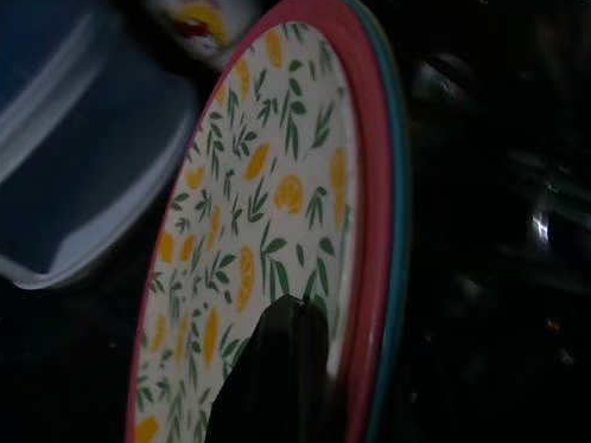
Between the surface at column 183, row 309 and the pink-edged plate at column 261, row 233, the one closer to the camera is the pink-edged plate at column 261, row 233.
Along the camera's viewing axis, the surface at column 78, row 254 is 0.391 metres out.
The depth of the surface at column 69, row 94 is 0.345 metres.
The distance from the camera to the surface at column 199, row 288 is 0.202 metres.
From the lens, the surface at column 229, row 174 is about 0.202 metres away.
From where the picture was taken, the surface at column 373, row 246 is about 0.082 metres away.
